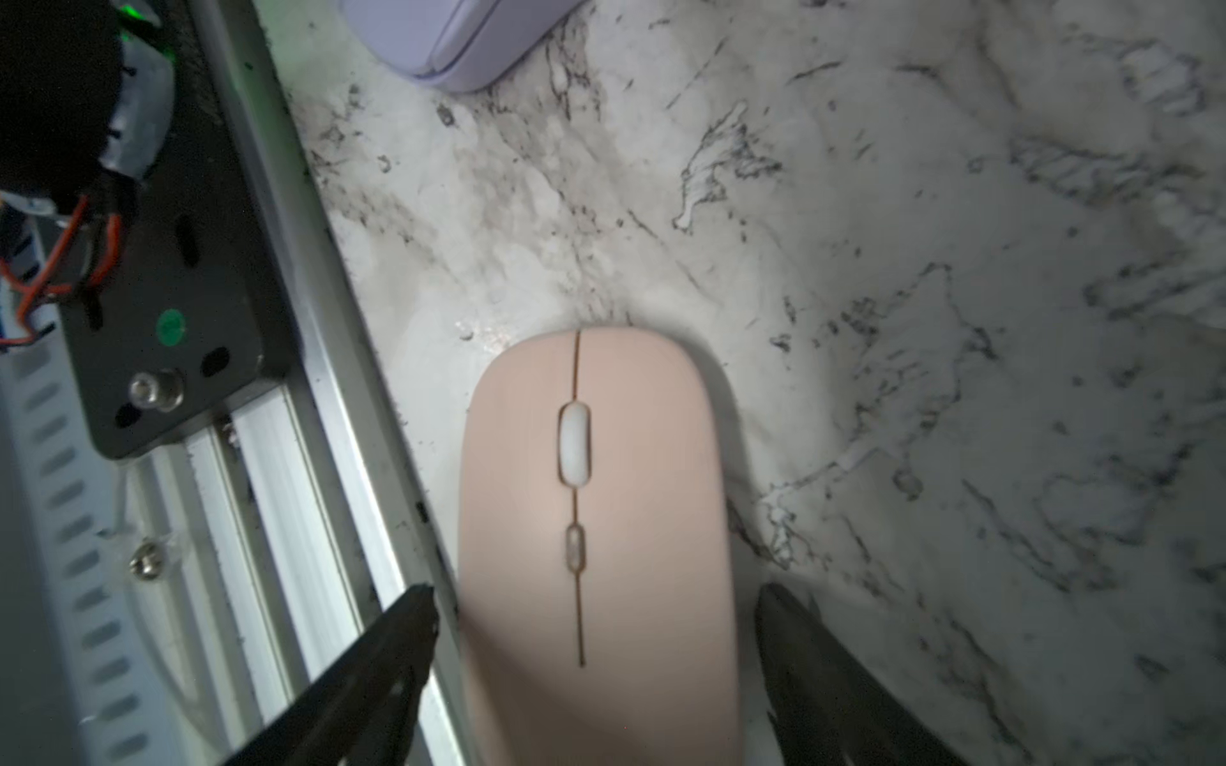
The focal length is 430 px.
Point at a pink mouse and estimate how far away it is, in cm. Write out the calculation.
Position in the image: (597, 505)
Opposite edges: (456, 562), (728, 542)
Span in the image = sqrt((728 - 456)**2 + (562 - 542)**2) = 273 px
Real span ~ 6.0 cm
Depth = focal length * real span / span in the image = 430 * 6.0 / 273 = 9.5 cm
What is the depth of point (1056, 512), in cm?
8.7
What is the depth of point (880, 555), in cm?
9.3
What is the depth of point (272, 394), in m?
0.13
